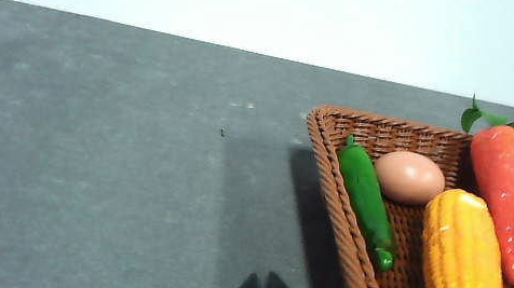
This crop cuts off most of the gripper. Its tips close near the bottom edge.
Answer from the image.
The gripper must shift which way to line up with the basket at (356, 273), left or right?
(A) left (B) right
B
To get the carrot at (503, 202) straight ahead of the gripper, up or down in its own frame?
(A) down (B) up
A
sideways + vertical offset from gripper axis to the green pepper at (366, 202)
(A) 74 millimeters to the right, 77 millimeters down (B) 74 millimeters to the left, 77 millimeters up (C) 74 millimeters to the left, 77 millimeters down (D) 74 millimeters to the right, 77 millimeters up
A
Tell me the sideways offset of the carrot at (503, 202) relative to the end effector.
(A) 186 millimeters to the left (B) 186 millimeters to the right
B
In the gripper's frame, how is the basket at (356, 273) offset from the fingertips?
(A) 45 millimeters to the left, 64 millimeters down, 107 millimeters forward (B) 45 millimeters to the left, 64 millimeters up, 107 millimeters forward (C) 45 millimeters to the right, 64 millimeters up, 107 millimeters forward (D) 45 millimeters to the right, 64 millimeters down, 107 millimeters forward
D
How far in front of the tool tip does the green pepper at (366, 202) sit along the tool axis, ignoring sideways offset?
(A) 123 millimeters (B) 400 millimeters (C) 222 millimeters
C
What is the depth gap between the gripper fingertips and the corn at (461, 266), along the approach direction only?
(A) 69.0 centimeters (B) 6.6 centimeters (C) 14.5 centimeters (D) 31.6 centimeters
C
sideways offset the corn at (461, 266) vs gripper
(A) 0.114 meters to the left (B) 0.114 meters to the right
B
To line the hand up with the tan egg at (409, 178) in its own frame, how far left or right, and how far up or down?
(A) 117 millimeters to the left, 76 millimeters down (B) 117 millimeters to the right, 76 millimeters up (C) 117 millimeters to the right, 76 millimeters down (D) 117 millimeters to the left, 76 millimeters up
C
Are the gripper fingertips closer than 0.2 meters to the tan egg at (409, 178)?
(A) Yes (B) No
B
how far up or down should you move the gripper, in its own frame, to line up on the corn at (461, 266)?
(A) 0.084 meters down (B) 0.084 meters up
A
